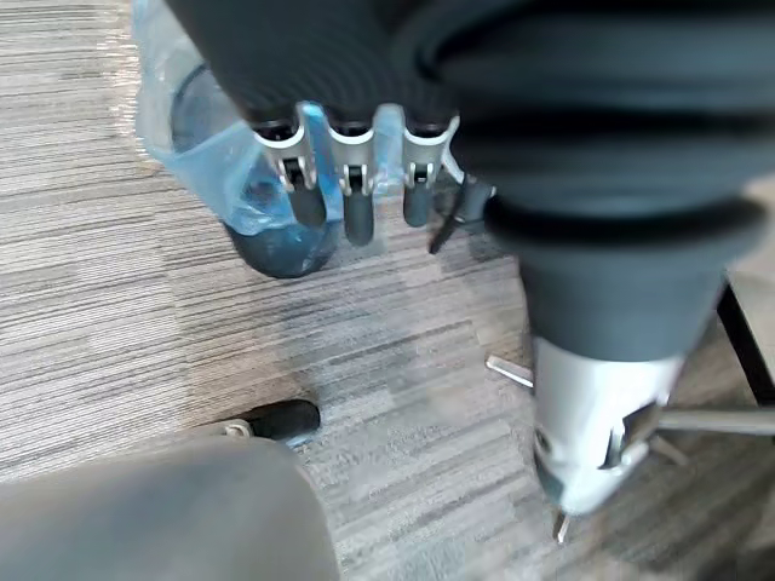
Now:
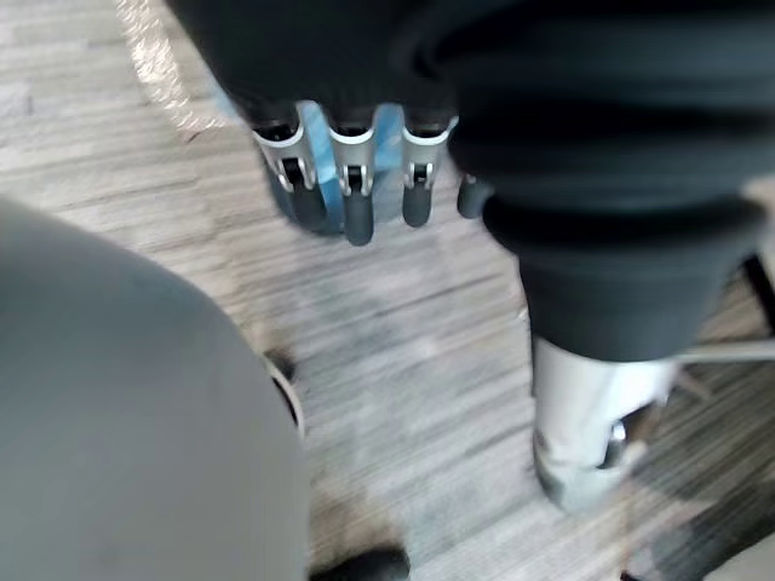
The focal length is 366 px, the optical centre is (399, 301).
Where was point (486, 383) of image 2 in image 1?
[446, 438]
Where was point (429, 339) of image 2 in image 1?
[388, 390]
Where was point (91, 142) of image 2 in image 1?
[48, 174]
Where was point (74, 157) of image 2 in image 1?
[28, 189]
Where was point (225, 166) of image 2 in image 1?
[186, 203]
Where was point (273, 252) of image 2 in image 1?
[226, 292]
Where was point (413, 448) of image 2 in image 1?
[362, 509]
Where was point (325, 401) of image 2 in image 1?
hidden
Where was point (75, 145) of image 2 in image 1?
[31, 177]
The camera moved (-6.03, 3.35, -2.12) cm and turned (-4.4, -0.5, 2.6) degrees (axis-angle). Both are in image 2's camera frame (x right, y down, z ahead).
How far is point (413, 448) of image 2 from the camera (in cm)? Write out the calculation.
Match in image 1: (362, 509)
Lens distortion: small
Without the rotation = (362, 509) rotated by (4.4, 0.5, -2.6) degrees = (375, 474)
Parallax in x = 375 − 413 = -38 px
Pixels from centre = 375 − 399 = -24 px
Depth = (focal length × move right − pixels from centre × move ahead) / parallax = (366 × (-6.03) − (-24) × (-2.12)) / (-38) = (-2206.98 − 50.88) / (-38) = -2257.86 / (-38) = 59.4 cm
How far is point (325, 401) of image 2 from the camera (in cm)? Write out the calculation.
Match in image 1: hidden, so can't triangulate
Estimated depth ≈ 56.9 cm
